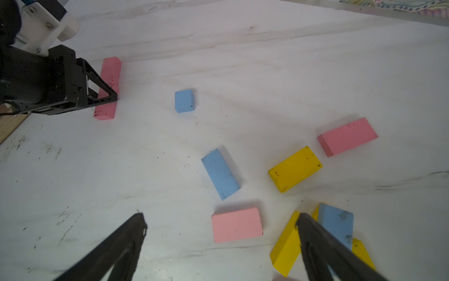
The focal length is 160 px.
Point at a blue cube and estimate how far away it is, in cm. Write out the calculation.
Position in the image: (183, 101)
Edge pixels: (183, 90), (185, 112)
Apparent size = sqrt((185 - 183)**2 + (112 - 90)**2) = 22 px
Actual size ~ 3.4 cm
Distance = focal length * actual size / apparent size = 160 * 3.4 / 22 = 24.7 cm
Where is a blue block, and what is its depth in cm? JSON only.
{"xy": [336, 224], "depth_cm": 16.6}
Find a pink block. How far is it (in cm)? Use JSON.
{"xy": [237, 225], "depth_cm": 19.4}
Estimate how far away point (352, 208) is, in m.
0.194
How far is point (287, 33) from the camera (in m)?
0.286
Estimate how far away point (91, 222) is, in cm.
23.6
